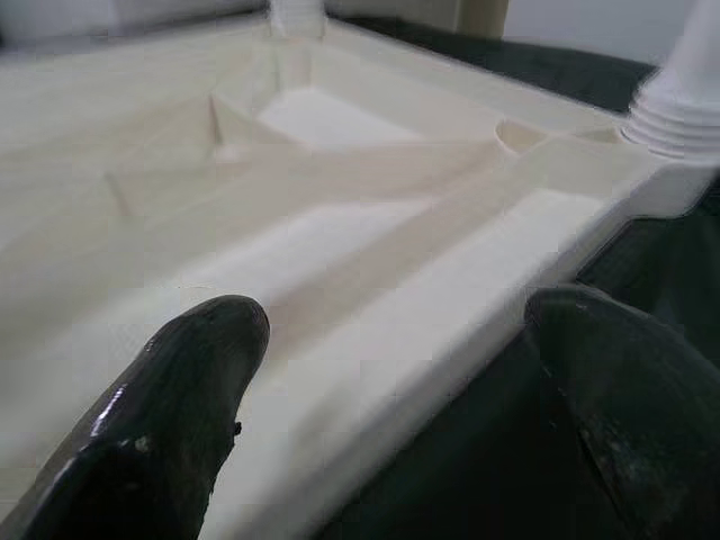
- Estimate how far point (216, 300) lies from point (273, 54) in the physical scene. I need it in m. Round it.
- Roughly 0.37 meters
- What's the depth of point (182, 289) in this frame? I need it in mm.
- Roughly 209 millimeters
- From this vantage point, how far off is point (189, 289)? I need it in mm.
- Roughly 209 millimeters
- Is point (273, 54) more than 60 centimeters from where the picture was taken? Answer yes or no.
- No
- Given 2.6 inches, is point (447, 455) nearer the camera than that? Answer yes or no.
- No
